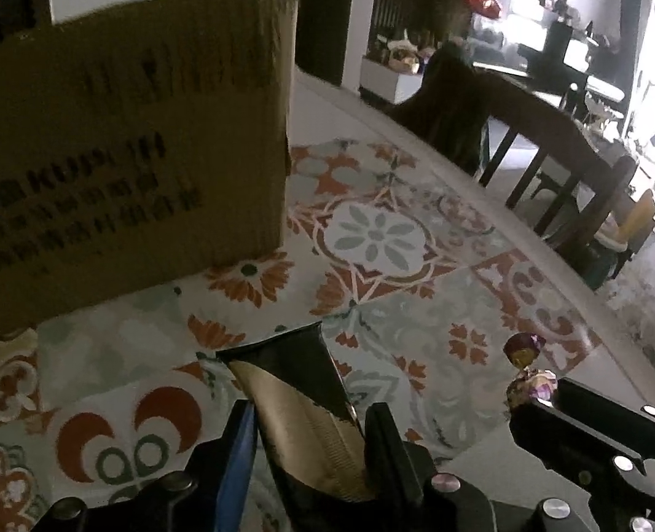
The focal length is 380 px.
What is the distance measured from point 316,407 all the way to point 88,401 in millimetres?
117

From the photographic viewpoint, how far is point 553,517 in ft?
0.188

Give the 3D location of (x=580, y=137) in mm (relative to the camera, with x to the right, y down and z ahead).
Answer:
(310, -169, 372)

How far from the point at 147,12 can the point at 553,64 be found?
12.314 feet

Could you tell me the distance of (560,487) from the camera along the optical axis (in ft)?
0.455

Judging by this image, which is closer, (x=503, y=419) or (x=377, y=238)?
(x=503, y=419)

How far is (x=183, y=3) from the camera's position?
0.109 m

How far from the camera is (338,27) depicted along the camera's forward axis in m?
2.357

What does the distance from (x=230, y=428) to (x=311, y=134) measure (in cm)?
32.2

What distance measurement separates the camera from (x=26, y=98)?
0.100 meters

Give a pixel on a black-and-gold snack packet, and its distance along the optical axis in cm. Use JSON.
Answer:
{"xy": [308, 422], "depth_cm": 11.2}

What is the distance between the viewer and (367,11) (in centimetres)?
202.6

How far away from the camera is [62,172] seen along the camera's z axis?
0.129m

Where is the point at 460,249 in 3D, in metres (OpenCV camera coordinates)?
(0.094, -0.013, 0.258)

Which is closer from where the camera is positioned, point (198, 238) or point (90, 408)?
point (90, 408)

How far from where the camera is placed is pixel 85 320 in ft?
0.590

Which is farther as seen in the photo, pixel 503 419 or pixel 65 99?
pixel 503 419

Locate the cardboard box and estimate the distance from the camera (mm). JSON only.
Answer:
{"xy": [88, 194], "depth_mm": 144}

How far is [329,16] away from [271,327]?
2.929 metres
